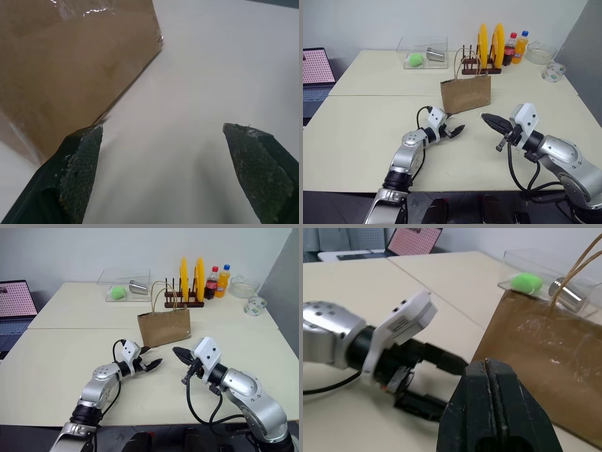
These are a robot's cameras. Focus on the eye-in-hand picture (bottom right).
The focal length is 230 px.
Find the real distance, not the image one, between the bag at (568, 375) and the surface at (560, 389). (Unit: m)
About 0.019 m, straight-line.
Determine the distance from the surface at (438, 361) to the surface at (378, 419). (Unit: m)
Around 0.093 m.
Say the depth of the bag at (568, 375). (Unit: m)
Its depth is about 0.272 m.
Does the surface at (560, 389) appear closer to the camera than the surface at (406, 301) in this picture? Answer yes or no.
No.
